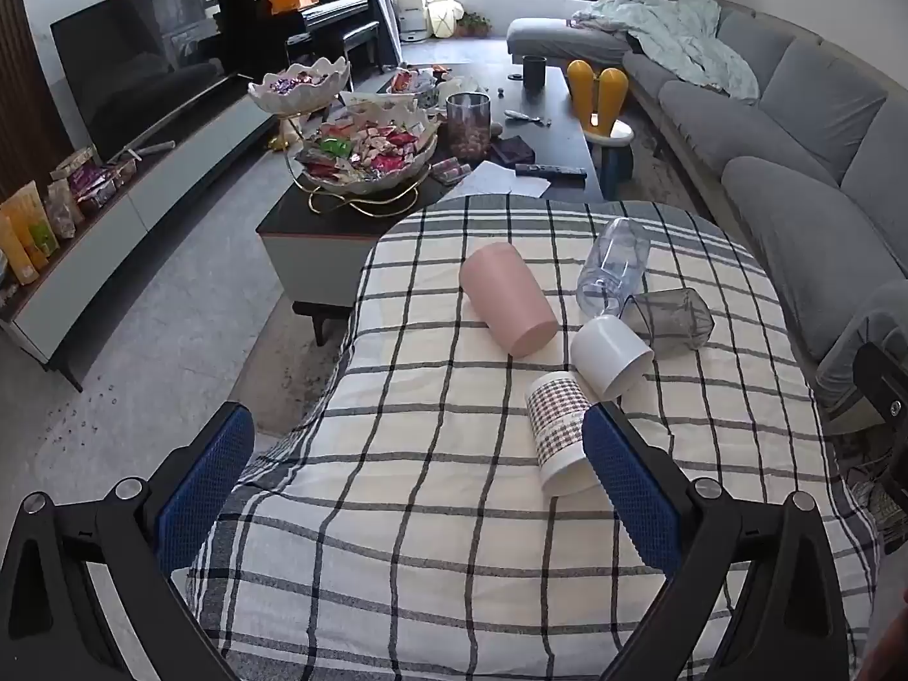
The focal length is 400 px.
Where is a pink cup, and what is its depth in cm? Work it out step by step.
Pixel: (508, 300)
Endpoints: (479, 248), (536, 352)
Apparent size = √((536 - 479)² + (352 - 248)²) = 119 px
Real size ≈ 12.3 cm
Depth = focal length · real size / apparent size = 400 · 12.3 / 119 = 41.3 cm
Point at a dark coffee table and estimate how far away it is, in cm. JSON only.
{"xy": [559, 132], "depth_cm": 97.6}
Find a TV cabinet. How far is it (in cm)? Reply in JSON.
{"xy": [151, 203], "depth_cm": 129.9}
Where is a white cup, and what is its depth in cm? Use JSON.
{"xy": [612, 356], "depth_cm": 32.4}
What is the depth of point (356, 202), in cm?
74.1
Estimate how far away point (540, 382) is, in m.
0.333
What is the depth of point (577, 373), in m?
0.382
